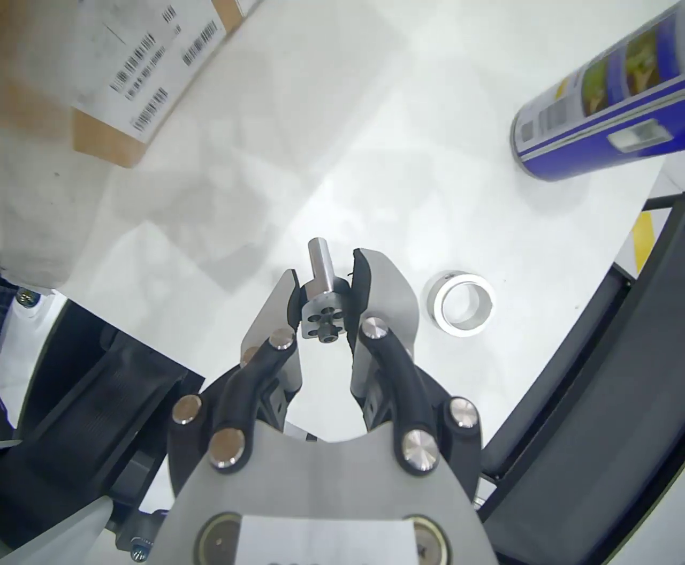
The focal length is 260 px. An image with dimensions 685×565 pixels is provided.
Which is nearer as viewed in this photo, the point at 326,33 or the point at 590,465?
the point at 326,33

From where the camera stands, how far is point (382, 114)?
183mm

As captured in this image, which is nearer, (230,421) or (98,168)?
(230,421)

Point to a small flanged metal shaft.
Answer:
[321,309]

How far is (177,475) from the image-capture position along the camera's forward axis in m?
0.059

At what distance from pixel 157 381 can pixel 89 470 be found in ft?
0.598

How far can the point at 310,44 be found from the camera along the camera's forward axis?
0.583 ft

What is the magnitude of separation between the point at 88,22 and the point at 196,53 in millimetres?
82

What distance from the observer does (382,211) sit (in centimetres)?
19.3

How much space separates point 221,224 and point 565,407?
23.64 inches

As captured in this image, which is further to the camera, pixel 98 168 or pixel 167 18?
pixel 98 168

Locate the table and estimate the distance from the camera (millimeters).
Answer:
(374, 159), 188 millimeters

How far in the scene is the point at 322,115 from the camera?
0.606ft

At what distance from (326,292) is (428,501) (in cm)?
7.6

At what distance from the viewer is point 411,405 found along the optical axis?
0.214 ft

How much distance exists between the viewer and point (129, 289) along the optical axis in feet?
0.667

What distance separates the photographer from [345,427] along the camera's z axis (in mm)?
216

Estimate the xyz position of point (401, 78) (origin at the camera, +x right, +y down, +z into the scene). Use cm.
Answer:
(5.0, -14.2, 17.9)

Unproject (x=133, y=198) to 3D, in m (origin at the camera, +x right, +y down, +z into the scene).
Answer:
(-0.158, -0.057, 0.195)

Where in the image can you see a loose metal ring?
(462, 306)
